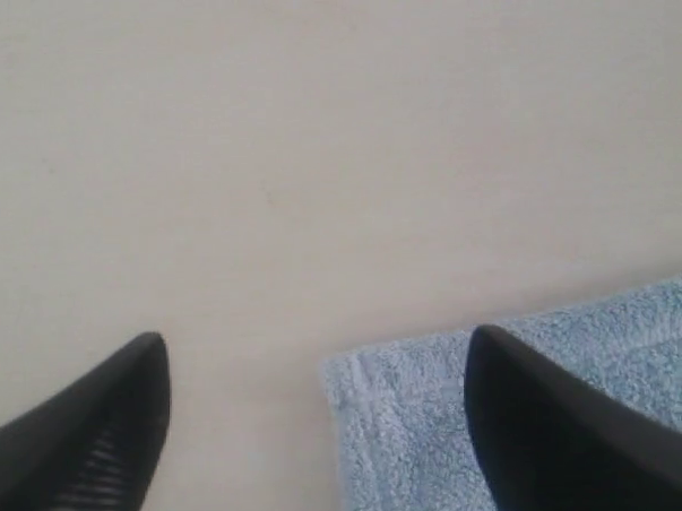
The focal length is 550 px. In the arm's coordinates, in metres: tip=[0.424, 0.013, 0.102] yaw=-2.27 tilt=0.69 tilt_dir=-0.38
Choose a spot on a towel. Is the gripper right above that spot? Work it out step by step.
Towel: at (414, 485)
Where the gripper would land: (397, 404)
Offset right in the image ≈ 0.005 m
Offset up in the image ≈ -0.031 m
Image right, in the arm's axes = (cos(yaw), sin(yaw)) = (cos(-2.27), sin(-2.27)) = (-0.644, -0.765)
Image up, in the arm's axes = (-sin(yaw), cos(yaw)) = (0.765, -0.644)
Move = offset right × image right + offset up × image up = 0.005 × (-0.644, -0.765) + (-0.031) × (0.765, -0.644) = (-0.027, 0.016) m
Goal = tip + move = (0.424, 0.013) + (-0.027, 0.016) = (0.397, 0.029) m
Length of the move = √((-0.027)² + 0.016²) = 0.031 m
Lined up (within 0.02 m)? 0.031 ≥ 0.02, so no
